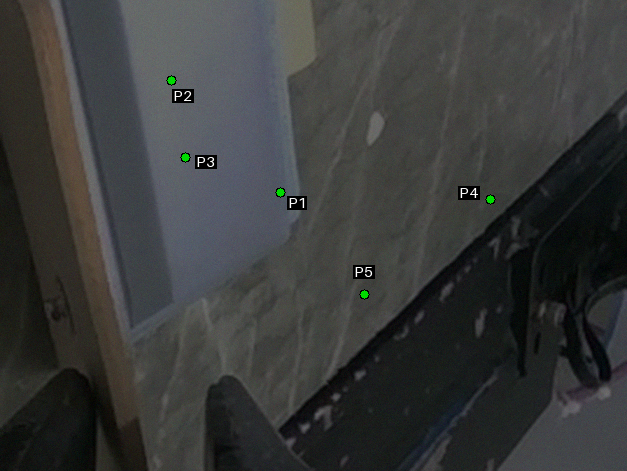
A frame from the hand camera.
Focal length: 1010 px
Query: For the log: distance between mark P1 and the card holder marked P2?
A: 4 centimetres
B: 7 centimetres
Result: A
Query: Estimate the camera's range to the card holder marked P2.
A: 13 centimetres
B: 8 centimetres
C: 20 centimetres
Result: C
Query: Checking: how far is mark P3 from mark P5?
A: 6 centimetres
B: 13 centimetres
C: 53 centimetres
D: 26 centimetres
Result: B
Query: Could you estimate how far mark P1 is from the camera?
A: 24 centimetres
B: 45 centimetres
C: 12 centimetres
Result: A
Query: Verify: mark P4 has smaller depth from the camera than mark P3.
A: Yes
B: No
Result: B
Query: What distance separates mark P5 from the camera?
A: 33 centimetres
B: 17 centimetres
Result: A
